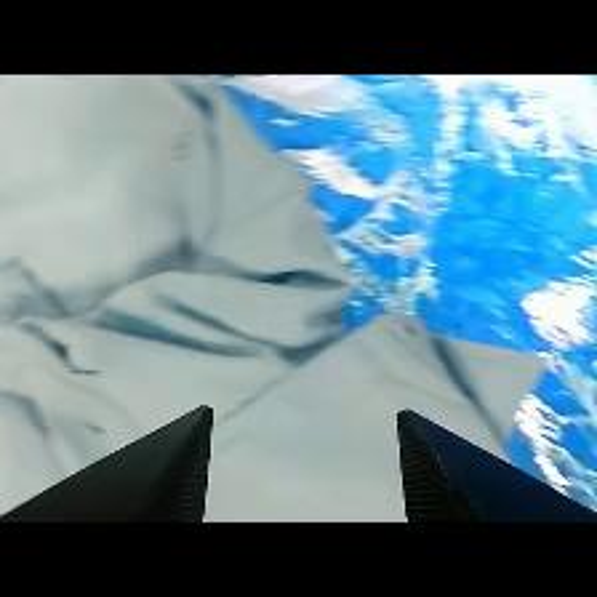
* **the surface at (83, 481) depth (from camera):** 11 centimeters.
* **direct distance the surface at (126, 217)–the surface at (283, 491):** 18 centimeters.
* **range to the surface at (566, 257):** 30 centimeters.
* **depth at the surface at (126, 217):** 36 centimeters.
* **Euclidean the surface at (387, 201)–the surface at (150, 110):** 14 centimeters.
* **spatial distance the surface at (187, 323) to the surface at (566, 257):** 20 centimeters.
